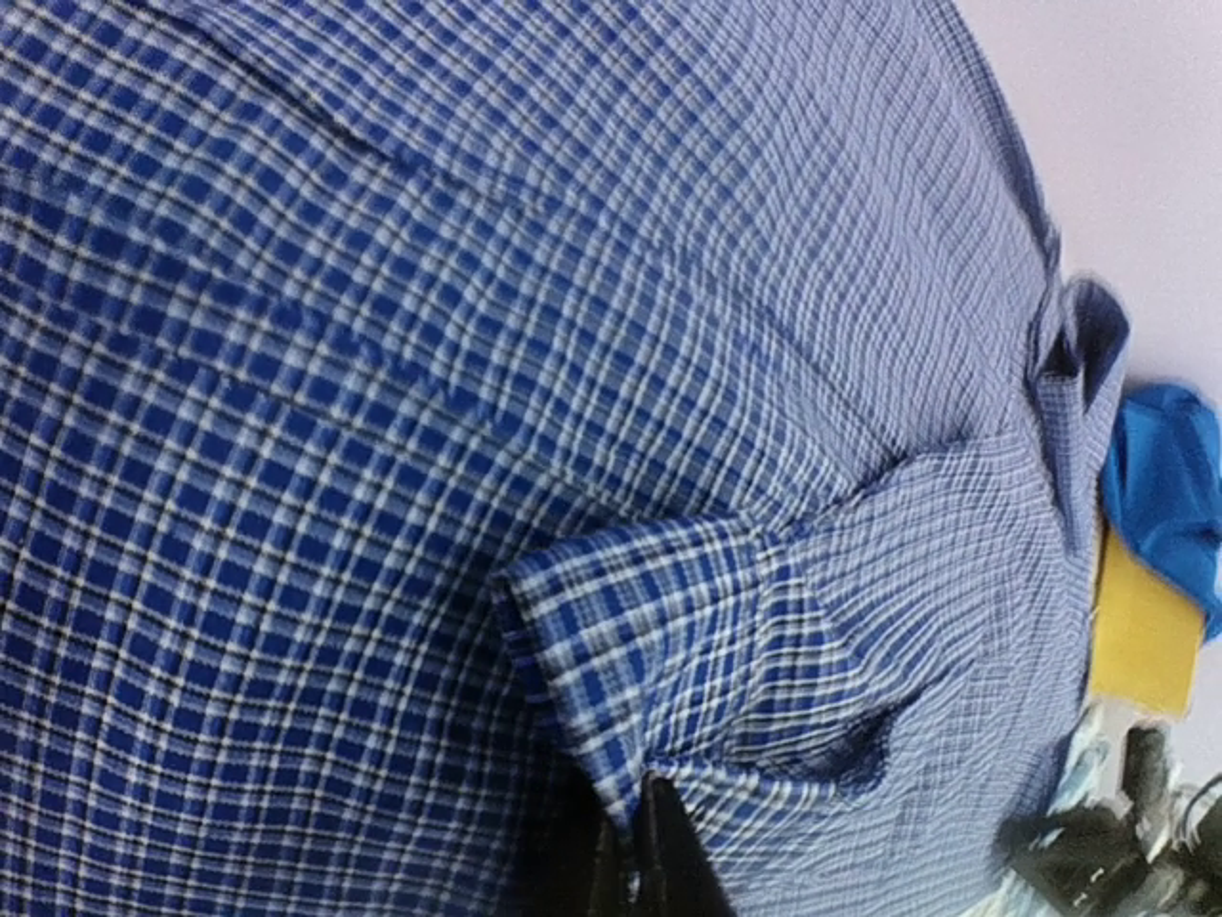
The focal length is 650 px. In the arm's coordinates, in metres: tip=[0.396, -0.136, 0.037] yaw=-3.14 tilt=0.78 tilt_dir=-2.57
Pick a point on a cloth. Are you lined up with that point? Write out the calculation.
Cloth: at (524, 392)
Going straight down, the gripper lands at: (533, 746)
Error right in the image ≈ 0.000 m
Error up in the image ≈ 0.067 m
Image right, in the arm's axes = (cos(yaw), sin(yaw)) = (cos(-3.14), sin(-3.14)) = (-1.000, -0.002)
Image up, in the arm's axes = (-sin(yaw), cos(yaw)) = (0.002, -1.000)
Move = error right × image right + error up × image up = 0.000 × (-1.000, -0.002) + 0.067 × (0.002, -1.000) = (0.000, -0.067) m
Target = tip + move = (0.396, -0.136) + (0.000, -0.067) = (0.396, -0.203) m
Length of the move = √(0.000² + (-0.067)²) = 0.067 m
Lined up (within 0.02 m)? 0.067 ≥ 0.02, so no
